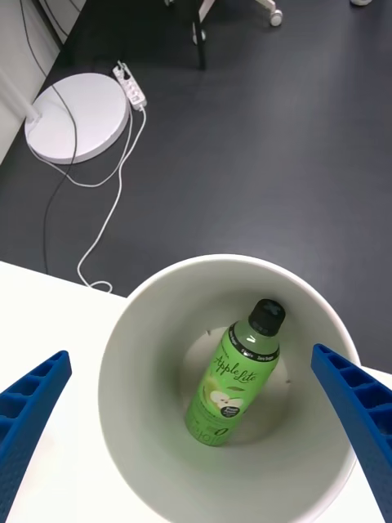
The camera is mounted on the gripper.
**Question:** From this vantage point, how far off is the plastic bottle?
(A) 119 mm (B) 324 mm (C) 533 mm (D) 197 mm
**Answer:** B

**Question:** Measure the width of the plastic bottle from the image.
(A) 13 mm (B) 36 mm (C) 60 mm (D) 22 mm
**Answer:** C

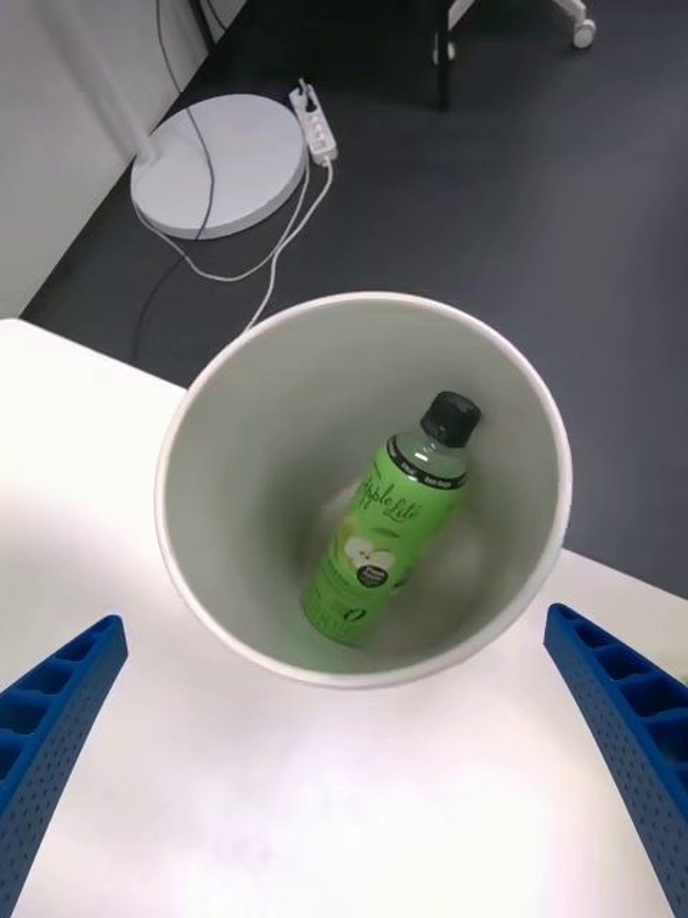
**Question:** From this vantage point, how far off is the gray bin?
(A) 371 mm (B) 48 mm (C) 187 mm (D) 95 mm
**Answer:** A

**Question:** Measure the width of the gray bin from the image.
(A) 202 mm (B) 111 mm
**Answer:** A

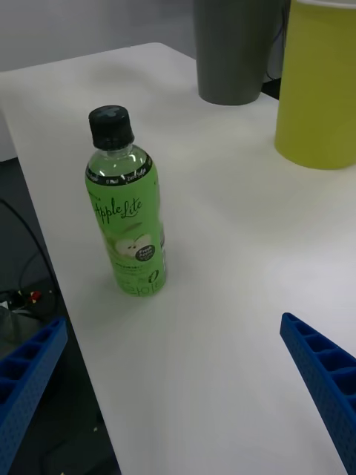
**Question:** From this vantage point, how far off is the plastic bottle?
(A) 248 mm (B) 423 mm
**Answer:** A

